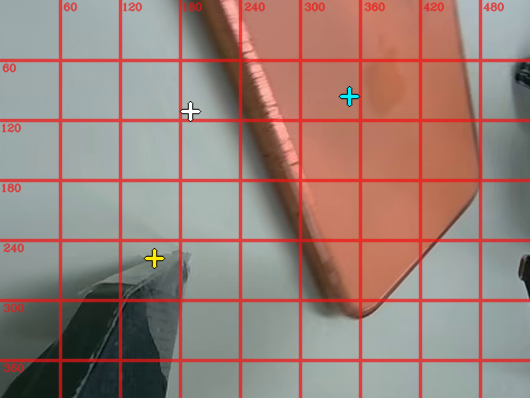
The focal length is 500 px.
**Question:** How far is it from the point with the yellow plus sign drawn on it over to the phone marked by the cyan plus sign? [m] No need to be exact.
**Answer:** 0.06 m

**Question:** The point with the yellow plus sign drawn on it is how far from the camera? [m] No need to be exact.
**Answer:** 0.10 m

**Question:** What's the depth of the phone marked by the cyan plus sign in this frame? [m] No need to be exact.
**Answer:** 0.12 m

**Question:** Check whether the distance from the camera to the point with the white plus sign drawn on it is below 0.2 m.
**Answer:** Yes

